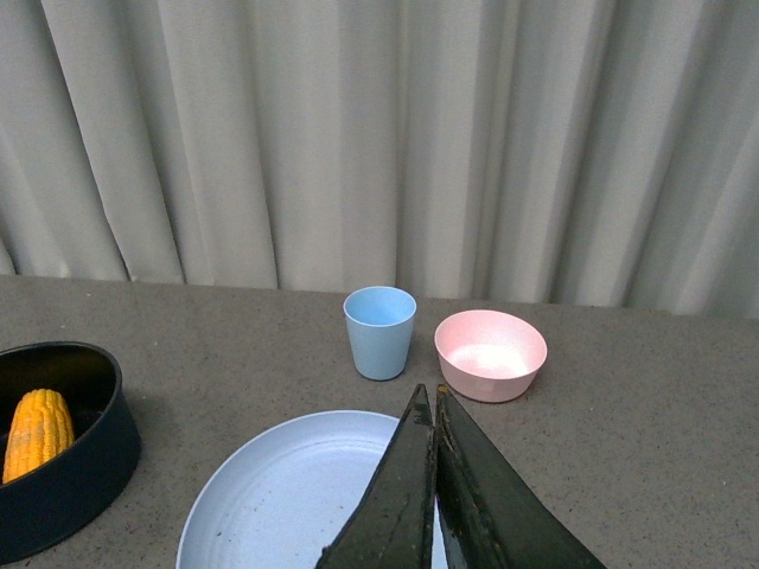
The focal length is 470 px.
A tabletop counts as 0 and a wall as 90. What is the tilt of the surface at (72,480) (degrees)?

83

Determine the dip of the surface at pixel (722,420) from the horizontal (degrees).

0

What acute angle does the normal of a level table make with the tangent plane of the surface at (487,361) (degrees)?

85

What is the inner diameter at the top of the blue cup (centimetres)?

7

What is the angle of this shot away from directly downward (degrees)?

60

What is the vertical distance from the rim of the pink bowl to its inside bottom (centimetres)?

4

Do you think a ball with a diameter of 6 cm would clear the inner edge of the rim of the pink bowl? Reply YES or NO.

YES

